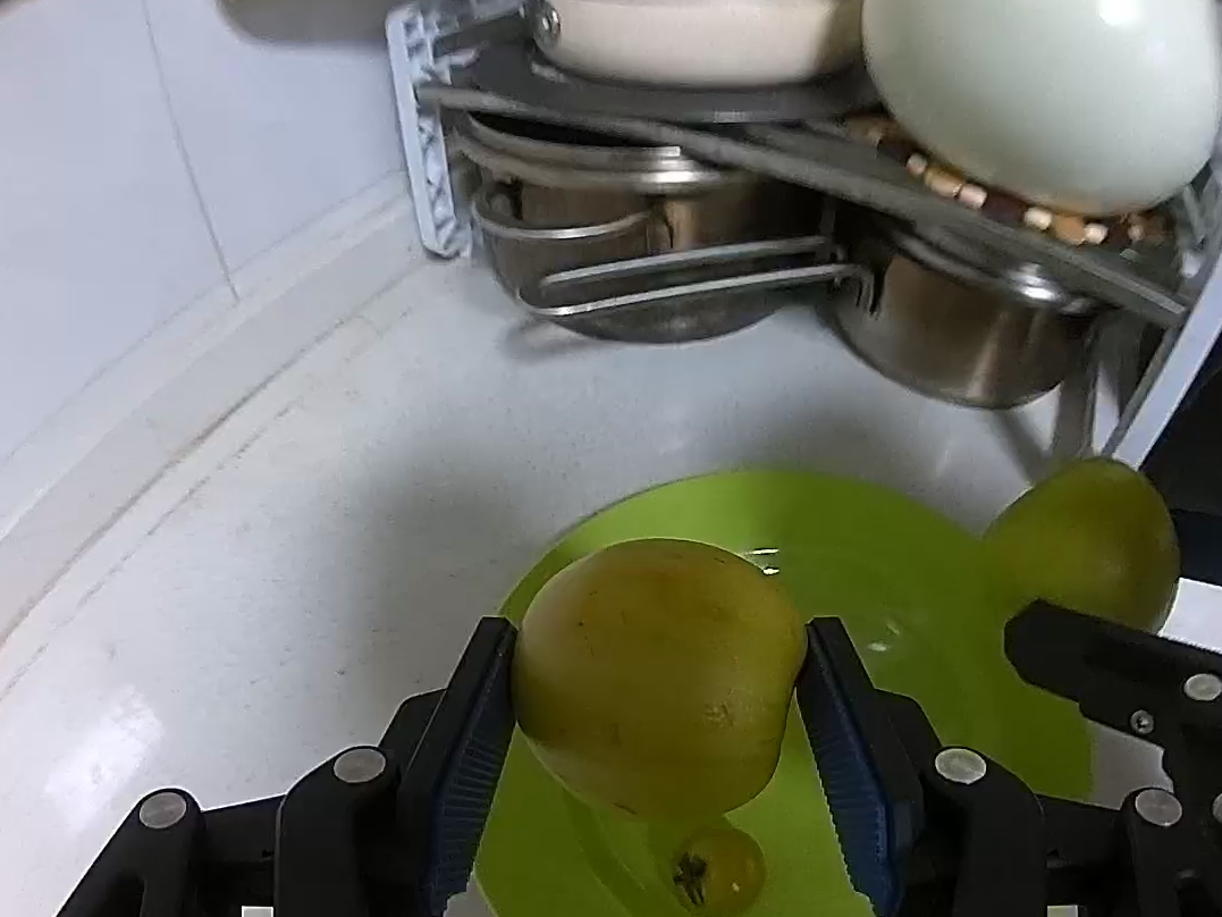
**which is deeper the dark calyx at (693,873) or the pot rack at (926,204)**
the pot rack

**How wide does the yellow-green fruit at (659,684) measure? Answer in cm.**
around 4 cm

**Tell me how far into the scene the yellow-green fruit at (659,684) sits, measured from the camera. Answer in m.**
around 0.09 m

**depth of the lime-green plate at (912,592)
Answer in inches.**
around 10 in

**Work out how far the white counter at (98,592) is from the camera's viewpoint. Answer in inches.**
around 10 in

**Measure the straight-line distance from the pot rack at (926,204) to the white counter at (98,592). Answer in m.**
around 0.40 m

